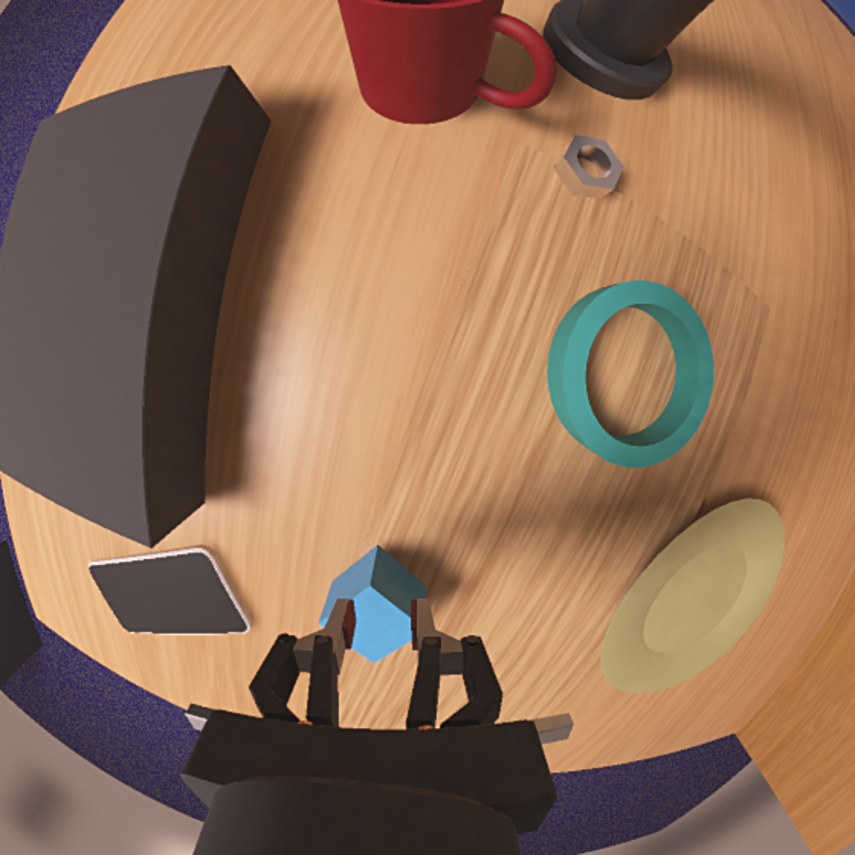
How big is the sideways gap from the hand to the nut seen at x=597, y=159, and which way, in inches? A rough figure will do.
right by 5
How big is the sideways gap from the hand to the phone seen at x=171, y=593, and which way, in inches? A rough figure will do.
left by 7
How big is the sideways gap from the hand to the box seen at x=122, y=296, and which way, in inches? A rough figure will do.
left by 5
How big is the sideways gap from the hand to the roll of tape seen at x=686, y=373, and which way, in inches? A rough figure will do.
right by 7
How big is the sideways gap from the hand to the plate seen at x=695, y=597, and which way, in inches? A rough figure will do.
right by 9
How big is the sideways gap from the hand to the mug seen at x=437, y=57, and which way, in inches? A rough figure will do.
right by 1
